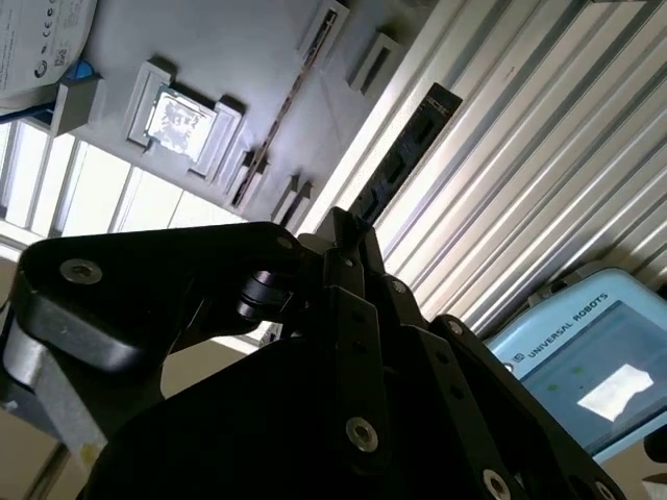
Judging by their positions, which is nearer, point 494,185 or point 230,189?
point 230,189

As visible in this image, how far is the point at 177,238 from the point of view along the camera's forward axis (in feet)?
0.30

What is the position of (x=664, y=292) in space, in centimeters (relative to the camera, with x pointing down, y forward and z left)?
(3.8, 35.9, -29.2)

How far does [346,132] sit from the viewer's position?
0.28m

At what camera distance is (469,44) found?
0.26m

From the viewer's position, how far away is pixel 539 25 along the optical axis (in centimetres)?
25.5

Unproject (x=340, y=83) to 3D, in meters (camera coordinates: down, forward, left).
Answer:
(-0.106, 0.263, -0.005)

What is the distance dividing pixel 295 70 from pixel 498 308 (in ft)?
0.87

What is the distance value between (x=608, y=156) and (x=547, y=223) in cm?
6.3

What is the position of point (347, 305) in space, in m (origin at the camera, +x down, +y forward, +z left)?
(0.013, 0.093, -0.003)

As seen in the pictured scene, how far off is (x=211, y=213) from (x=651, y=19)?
320 mm

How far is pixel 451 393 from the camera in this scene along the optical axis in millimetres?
82

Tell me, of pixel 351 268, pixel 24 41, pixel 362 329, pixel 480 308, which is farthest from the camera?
pixel 480 308

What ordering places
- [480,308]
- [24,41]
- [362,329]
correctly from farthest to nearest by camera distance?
[480,308] → [24,41] → [362,329]

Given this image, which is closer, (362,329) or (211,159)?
(362,329)

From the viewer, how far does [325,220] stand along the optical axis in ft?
0.50

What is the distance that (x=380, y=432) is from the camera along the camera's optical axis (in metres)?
0.06

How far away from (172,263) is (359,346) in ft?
0.14

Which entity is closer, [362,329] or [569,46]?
[362,329]

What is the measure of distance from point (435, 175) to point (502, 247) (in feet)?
0.29

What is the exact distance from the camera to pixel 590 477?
7.6cm

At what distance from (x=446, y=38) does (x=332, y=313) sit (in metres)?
0.23

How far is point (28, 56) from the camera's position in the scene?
200 mm
